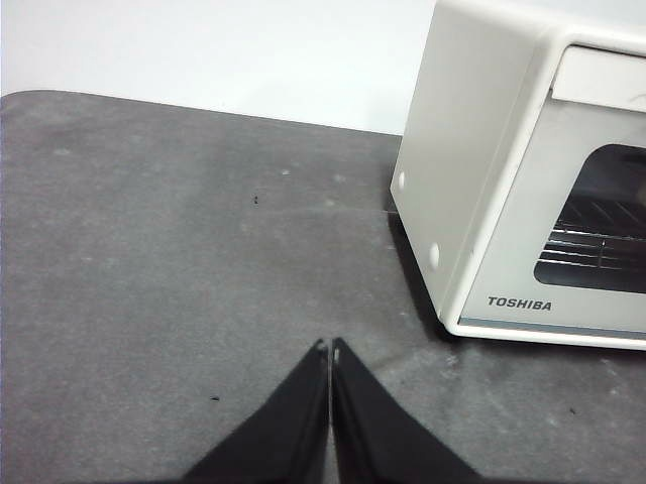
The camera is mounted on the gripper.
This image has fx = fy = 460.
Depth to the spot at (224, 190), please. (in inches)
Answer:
18.5 inches
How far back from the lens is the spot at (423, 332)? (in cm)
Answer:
32.7 centimetres
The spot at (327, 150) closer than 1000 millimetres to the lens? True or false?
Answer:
True
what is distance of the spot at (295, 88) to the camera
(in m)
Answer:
0.674 metres
